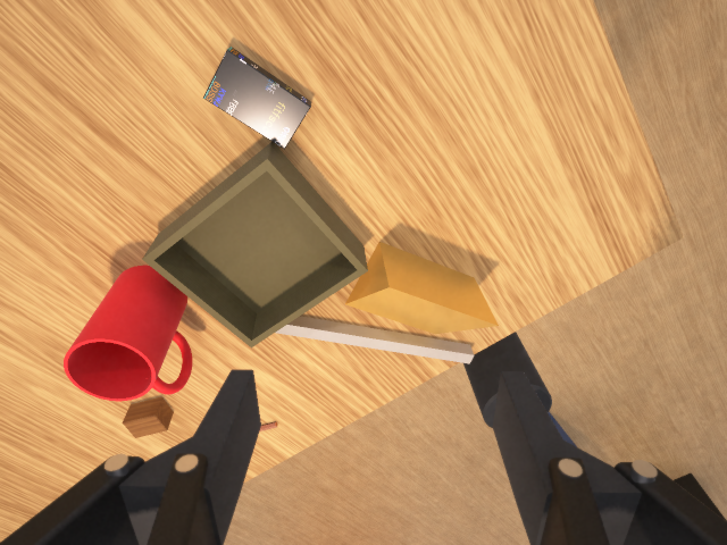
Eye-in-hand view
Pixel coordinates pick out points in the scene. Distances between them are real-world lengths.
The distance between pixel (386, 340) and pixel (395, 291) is 12.6 centimetres.
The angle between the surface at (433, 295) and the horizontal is 89°.
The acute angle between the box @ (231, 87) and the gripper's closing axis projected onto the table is 36°.
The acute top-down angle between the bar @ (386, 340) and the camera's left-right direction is 16°.
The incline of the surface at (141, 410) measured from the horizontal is 90°.
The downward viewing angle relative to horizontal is 57°.
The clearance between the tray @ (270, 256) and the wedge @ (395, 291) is 1.2 centimetres.
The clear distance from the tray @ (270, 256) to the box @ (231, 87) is 0.5 centimetres.
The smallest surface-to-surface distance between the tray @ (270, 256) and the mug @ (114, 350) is 2.4 centimetres.
